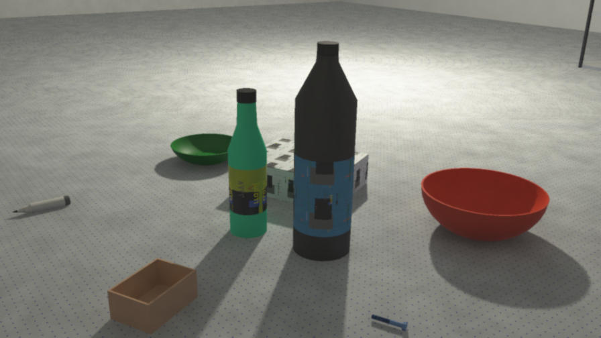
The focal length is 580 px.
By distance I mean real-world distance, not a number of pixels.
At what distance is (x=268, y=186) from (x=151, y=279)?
0.345m

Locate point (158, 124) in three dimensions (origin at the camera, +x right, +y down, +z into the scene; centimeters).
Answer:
(-36.4, -11.5, 149.8)

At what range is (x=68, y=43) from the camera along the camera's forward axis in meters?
2.696

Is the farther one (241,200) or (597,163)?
(597,163)

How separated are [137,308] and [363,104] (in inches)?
45.54

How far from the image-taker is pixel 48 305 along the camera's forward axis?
2.429 feet

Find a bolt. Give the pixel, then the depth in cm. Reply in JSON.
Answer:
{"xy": [390, 322], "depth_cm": 70.9}

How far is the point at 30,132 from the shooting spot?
1416mm

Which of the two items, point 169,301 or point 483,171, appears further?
point 483,171

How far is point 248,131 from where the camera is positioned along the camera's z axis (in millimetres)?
871

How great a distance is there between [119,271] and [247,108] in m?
0.296

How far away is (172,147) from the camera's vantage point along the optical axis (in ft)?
3.980

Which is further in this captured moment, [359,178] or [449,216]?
[359,178]

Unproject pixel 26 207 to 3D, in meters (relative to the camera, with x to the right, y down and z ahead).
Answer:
(-0.462, 0.065, 0.984)

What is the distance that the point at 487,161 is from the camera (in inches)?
50.29

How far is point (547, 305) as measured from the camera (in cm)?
75.9

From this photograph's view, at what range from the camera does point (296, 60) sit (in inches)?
93.60

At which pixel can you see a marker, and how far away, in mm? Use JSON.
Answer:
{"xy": [45, 204], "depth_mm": 997}

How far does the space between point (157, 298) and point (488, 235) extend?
49.1 cm

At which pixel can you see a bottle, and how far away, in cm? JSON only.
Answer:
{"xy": [247, 170], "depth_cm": 88.0}
